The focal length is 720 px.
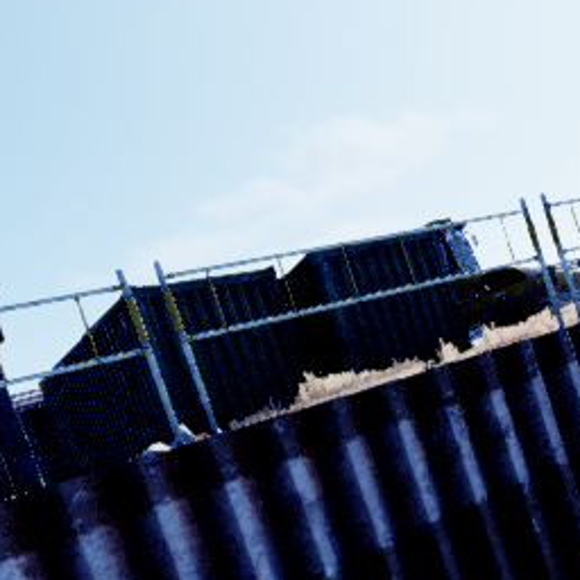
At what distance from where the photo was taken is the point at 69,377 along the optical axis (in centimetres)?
1459

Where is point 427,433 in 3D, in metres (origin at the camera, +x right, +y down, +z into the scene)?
(1.18, 1.24, 6.04)

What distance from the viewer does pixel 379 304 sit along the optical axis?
40.6 feet

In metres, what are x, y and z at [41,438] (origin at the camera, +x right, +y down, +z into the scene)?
(-5.44, 3.50, 17.37)

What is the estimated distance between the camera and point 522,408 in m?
6.42

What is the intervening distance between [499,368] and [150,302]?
20.7ft

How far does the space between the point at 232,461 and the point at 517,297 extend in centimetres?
1185

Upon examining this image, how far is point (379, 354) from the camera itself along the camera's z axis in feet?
39.7

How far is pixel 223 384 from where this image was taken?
1148 centimetres

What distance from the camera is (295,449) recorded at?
546 cm

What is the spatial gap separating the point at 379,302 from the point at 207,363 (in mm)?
3028

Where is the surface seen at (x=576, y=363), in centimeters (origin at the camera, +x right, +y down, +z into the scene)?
(278, 69, 668)

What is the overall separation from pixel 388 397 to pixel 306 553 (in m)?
1.43

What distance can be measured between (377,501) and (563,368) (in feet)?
7.94

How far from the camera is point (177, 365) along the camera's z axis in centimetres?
1129

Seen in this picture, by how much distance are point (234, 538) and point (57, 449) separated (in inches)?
543

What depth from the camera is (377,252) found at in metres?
12.7

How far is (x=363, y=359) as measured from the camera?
11964 mm
